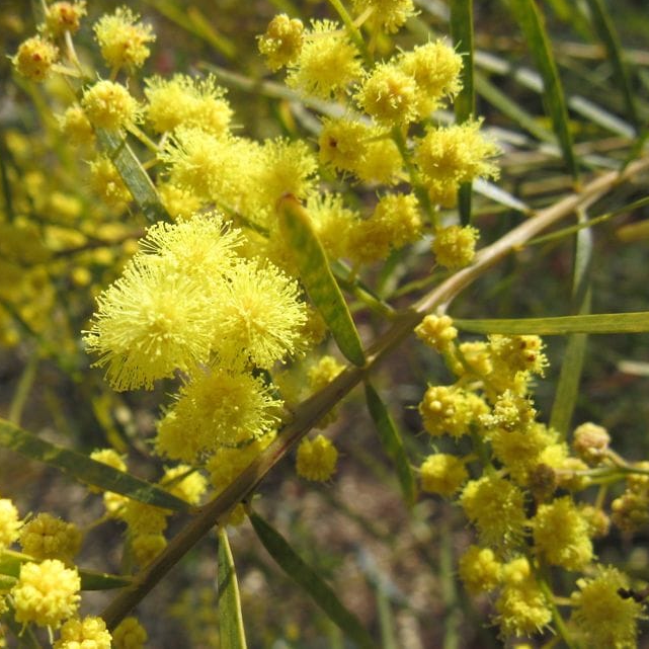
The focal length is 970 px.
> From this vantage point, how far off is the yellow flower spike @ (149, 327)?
roughly 8.1 cm
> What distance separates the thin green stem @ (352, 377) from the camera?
roughly 8.9 cm
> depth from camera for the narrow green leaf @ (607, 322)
roughly 8.0 cm
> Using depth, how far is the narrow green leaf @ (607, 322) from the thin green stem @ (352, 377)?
roughly 2.2 cm
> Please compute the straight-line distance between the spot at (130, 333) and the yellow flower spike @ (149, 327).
roughly 0.2 cm
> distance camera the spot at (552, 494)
roughly 9.6 cm
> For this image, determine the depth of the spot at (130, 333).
roughly 8.2 cm
